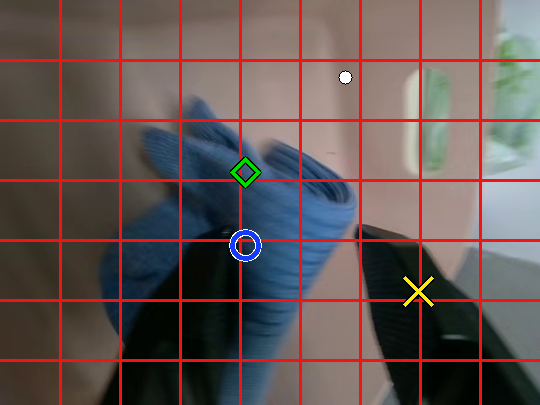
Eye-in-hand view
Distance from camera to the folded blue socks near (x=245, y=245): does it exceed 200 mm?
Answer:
no
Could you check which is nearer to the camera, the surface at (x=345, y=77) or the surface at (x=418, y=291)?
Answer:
The surface at (x=418, y=291) is nearer the lens.
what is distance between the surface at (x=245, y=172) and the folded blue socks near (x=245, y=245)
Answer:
Roughly 20 mm in a straight line.
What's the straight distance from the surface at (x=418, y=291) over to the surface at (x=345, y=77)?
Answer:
It comes to 192 mm.
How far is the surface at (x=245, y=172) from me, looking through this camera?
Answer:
Close to 91 mm.
